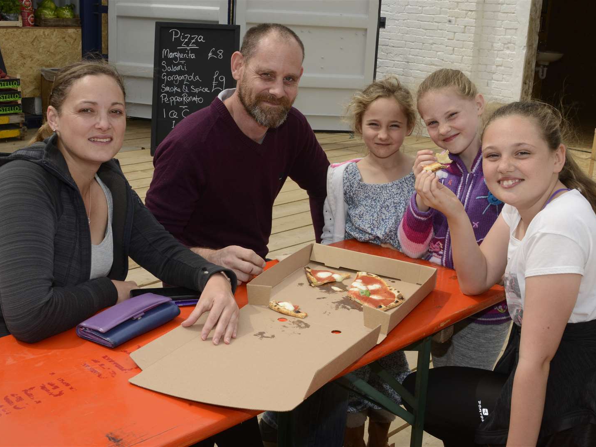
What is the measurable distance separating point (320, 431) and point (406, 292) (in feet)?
1.90

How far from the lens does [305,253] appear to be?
2238 mm

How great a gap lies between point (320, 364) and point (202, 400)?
0.97 ft

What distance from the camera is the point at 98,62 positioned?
83.5 inches

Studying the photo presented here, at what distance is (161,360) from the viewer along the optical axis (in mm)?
1582

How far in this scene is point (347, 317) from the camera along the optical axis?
189cm

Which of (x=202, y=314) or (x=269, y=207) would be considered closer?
(x=202, y=314)

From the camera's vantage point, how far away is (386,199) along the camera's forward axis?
2.60 meters

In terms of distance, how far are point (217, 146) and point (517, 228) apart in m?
1.15

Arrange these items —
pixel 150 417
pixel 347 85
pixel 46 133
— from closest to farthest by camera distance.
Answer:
pixel 150 417 < pixel 46 133 < pixel 347 85

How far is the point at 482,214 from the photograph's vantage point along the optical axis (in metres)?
2.39

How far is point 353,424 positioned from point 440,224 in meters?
0.80

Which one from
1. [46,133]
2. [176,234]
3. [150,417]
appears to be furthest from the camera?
[176,234]

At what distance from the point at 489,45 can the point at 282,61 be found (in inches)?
223

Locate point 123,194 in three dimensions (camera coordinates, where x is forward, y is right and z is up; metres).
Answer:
(2.14, -0.55, 0.09)

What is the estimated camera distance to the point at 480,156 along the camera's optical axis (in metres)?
2.45

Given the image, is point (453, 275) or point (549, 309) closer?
point (549, 309)

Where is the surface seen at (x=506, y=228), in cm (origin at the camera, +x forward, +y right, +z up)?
(216, 66, -1)

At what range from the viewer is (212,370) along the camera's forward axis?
153 cm

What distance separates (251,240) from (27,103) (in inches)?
235

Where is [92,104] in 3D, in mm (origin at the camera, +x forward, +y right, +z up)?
(1993, -599, 346)

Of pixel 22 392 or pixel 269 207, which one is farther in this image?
pixel 269 207

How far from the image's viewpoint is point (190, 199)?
101 inches
